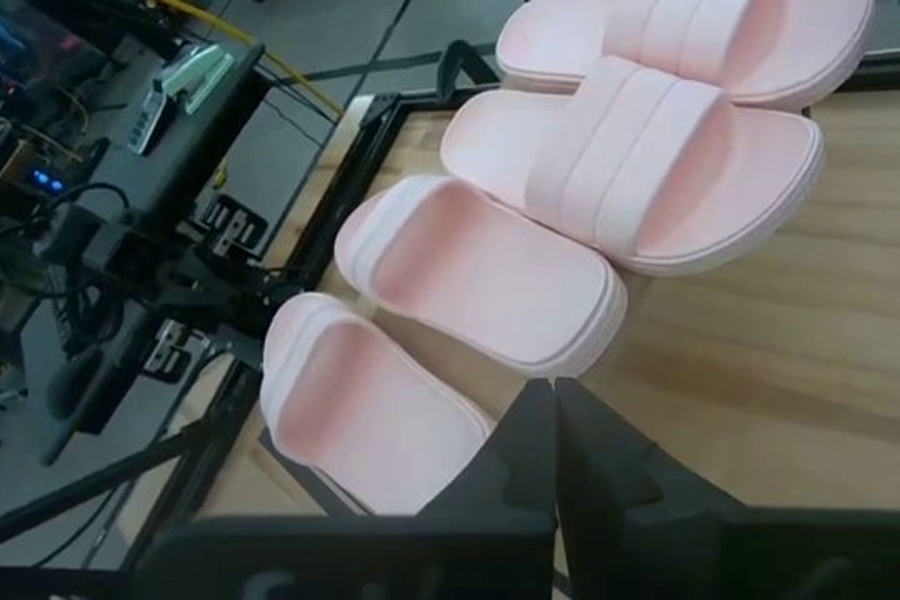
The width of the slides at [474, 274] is 8.6cm.
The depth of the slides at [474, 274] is 33.6cm.
